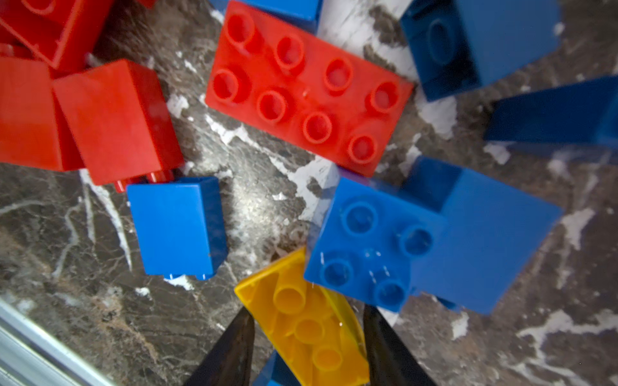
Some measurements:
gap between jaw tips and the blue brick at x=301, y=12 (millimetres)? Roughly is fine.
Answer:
The straight-line distance between the gripper tips and the blue brick at x=301, y=12 is 108 mm.
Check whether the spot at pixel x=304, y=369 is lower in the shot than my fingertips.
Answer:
Yes.
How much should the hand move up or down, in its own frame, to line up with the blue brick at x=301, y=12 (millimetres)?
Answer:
For the arm to point straight at the blue brick at x=301, y=12, its up/down shift in the tool frame is 105 mm up.
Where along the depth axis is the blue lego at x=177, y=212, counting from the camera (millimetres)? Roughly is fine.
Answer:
Measured from the camera, the blue lego at x=177, y=212 is 88 mm away.
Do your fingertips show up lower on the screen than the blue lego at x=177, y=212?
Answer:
Yes.
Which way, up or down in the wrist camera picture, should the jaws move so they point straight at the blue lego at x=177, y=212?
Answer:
In the camera picture, the vertical way to aim at the blue lego at x=177, y=212 is up.
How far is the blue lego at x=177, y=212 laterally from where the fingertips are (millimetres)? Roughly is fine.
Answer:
For the fingers to line up with the blue lego at x=177, y=212, the hand should shift 53 mm left.
